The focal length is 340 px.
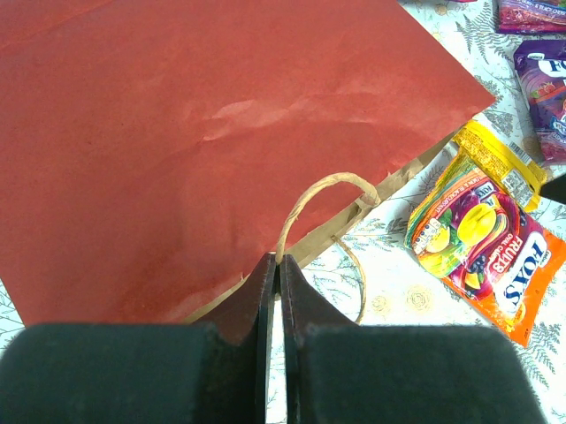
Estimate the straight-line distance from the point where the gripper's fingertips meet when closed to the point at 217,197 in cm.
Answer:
6.3

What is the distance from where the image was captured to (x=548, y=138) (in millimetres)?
402

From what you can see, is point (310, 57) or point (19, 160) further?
point (310, 57)

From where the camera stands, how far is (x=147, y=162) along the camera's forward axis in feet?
0.639

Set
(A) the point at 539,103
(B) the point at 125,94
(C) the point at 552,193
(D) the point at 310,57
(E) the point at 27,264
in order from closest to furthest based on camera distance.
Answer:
(E) the point at 27,264, (B) the point at 125,94, (D) the point at 310,57, (C) the point at 552,193, (A) the point at 539,103

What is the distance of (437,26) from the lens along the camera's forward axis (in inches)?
17.28

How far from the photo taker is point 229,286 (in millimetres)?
179

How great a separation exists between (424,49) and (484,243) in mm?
210

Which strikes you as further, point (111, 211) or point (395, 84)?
point (395, 84)

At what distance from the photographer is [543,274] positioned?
373mm

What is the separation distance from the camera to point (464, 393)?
0.100 feet

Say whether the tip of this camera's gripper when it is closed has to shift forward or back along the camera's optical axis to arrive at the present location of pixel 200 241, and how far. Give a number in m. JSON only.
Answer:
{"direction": "forward", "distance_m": 0.035}

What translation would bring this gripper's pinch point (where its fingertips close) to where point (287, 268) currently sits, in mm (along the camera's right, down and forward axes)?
(5, -1, -29)

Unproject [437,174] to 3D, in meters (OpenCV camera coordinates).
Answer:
(0.173, -0.049, 0.390)

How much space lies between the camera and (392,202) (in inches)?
14.64

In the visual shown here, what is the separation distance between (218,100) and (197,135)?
1.09 inches

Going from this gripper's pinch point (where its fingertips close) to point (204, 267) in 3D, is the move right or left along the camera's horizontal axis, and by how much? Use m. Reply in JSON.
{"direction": "left", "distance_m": 0.038}

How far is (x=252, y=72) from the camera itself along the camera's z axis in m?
0.220

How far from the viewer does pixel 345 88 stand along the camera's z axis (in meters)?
0.225

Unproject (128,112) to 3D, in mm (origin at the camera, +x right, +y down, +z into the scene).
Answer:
(-93, -62, 203)

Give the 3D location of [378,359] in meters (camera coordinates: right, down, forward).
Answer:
(0.009, 0.013, 0.032)

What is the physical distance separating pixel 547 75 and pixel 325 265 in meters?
0.370

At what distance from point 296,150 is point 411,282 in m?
0.220

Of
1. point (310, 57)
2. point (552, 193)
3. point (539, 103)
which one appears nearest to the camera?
point (310, 57)

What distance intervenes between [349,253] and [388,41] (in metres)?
0.192

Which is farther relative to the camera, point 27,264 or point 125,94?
point 125,94

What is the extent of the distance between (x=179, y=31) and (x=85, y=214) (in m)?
0.134
